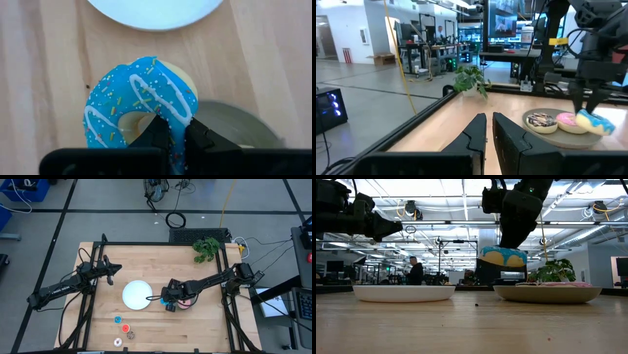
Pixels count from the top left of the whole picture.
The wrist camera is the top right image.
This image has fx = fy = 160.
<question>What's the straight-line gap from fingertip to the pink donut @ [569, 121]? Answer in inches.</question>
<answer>Something like 15.4 in.</answer>
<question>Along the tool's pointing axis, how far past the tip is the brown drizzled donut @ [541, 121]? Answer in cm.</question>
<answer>Estimated 26.8 cm.</answer>
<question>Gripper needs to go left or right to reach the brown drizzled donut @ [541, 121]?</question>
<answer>Right for the brown drizzled donut @ [541, 121].</answer>
